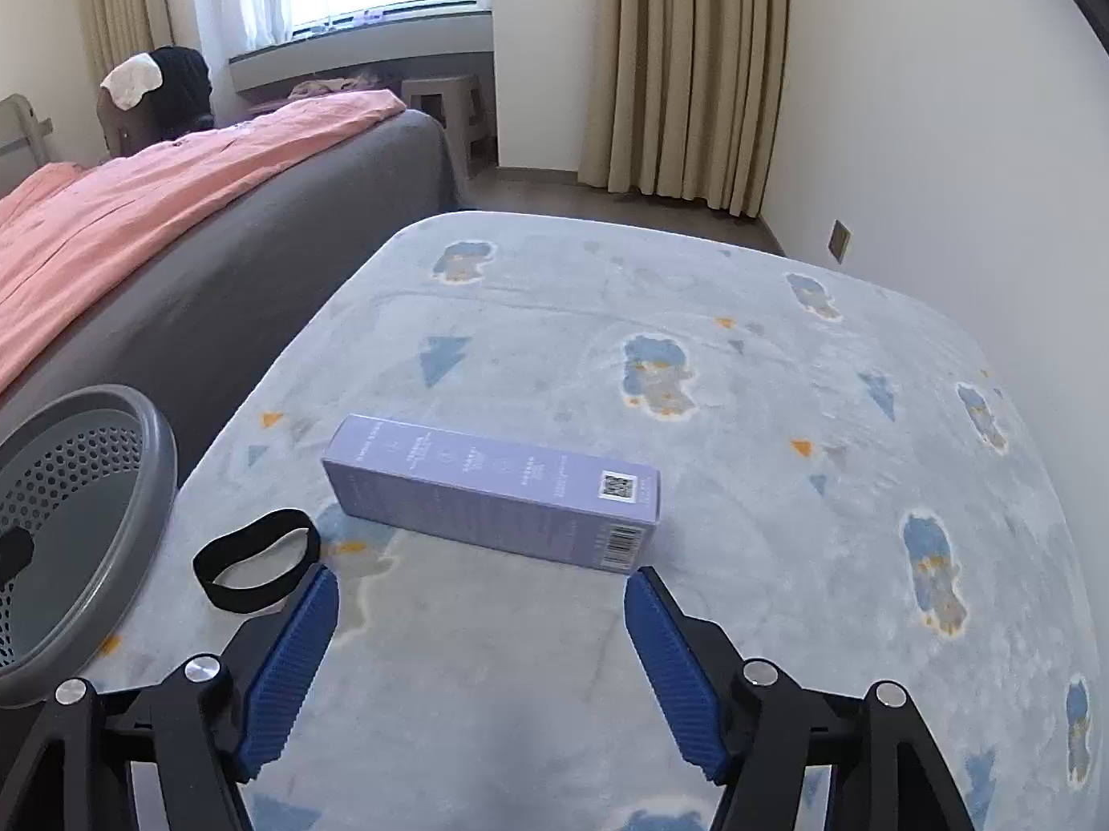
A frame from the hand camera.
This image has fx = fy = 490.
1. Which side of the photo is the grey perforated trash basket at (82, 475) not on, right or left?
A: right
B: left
A
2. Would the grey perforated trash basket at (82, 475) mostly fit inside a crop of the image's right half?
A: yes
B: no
B
